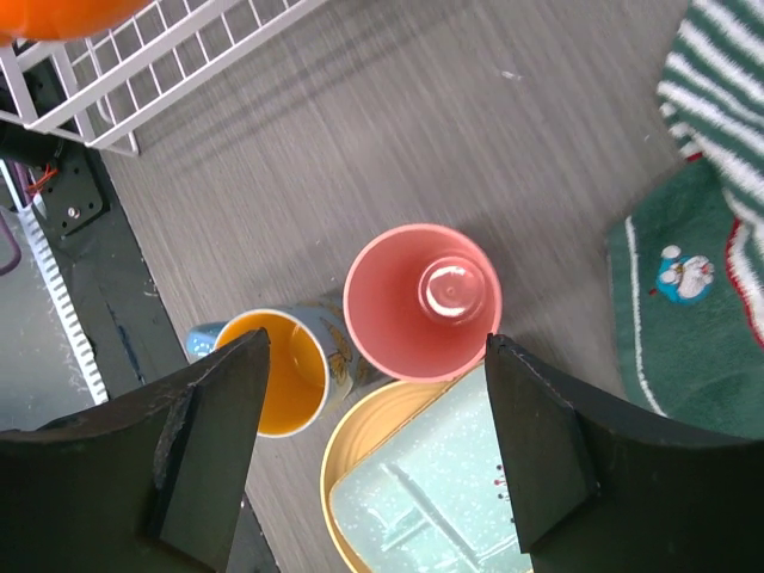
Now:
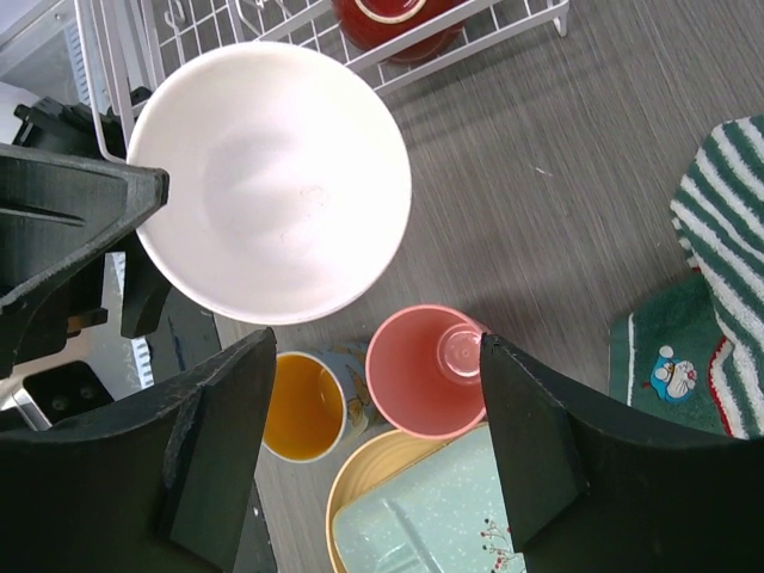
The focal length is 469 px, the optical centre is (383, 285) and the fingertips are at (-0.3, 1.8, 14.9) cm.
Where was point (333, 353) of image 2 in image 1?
[303, 307]
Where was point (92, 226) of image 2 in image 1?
out of view
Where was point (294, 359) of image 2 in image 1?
[258, 319]
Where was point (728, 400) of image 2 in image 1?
[753, 288]
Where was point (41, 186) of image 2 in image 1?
out of view
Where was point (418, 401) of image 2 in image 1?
[408, 345]
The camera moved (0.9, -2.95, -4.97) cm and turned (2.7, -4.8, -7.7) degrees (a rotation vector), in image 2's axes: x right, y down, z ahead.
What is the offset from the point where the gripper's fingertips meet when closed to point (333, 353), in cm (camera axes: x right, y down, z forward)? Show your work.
Match in image 1: (303, 307)
Lens distortion: small
Without the rotation = (303, 307) rotated by (-2.7, 4.8, 7.7) degrees = (339, 321)
Disparity in y = 321 - 353 = -32 px
Pixels from centre = 321 - 285 = 36 px
Depth = (focal length * move down - pixels from centre * move ahead) / disparity = (469 * (-2.95) - 36 * (-4.97)) / (-32) = (-1383.55 - (-178.92)) / (-32) = -1204.63 / (-32) = 37.6 cm
Right of the camera = (x - centre x) * depth / focal length = (333 - 383) * 37.6 / 469 = -4.0 cm
Down from the camera = (y - centre y) * depth / focal length = (353 - 285) * 37.6 / 469 = 5.5 cm
From the fingertips = (right, down, depth) - fingertips = (-4.0, 5.5, 37.6) - (-0.3, 1.8, 14.9) = (-3.7, 3.7, 22.7) cm
Between the fingers? no
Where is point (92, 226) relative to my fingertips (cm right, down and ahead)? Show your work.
Match in image 1: out of view, so can't triangulate
Estimated depth ~ 17.9 cm
Right of the camera ~ -11.3 cm
Down from the camera ~ -2.3 cm
From the fingertips = (right, down, depth) - fingertips = (-11.3, -2.3, 17.9) - (-0.3, 1.8, 14.9) = (-11.0, -4.1, 3.0) cm
Between the fingers? no
